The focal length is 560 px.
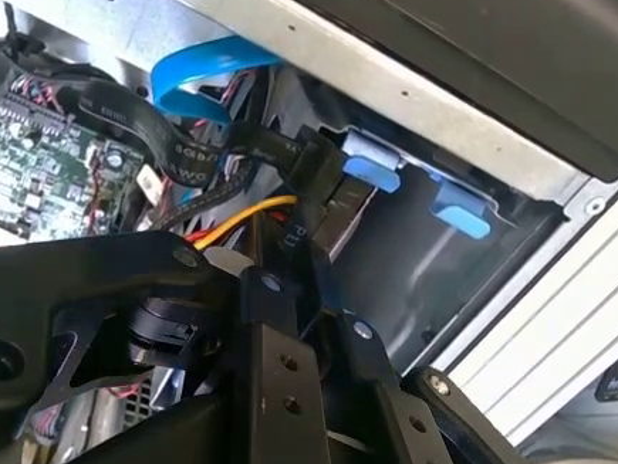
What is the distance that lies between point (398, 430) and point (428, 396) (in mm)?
26

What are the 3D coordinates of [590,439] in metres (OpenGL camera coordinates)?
(0.391, -0.290, -0.793)

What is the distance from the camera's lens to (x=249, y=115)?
0.19 meters

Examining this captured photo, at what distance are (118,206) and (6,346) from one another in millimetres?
231

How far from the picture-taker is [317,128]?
0.469ft

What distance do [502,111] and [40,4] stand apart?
0.13 m

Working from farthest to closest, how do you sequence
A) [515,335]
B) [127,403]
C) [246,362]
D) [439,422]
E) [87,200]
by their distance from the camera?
[515,335] → [87,200] → [127,403] → [439,422] → [246,362]

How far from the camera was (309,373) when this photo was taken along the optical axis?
0.09 metres

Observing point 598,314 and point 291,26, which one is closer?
point 291,26

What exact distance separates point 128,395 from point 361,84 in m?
0.20

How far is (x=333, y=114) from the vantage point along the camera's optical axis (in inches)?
5.61

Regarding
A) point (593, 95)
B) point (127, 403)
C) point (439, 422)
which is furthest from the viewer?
point (127, 403)

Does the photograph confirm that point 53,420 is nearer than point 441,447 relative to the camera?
No

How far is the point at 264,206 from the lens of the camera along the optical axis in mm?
148

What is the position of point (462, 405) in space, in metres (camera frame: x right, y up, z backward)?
(0.031, -0.035, -0.114)

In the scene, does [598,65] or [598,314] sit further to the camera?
[598,314]

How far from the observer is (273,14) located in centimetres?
11.2

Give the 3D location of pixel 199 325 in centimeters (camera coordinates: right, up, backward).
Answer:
(-2.1, -1.8, -10.8)

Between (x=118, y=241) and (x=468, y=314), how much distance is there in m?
0.11

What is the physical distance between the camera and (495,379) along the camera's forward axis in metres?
0.45

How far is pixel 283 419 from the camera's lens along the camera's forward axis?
0.08m

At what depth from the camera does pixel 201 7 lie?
0.11 m

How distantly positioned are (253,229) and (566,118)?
0.08 m
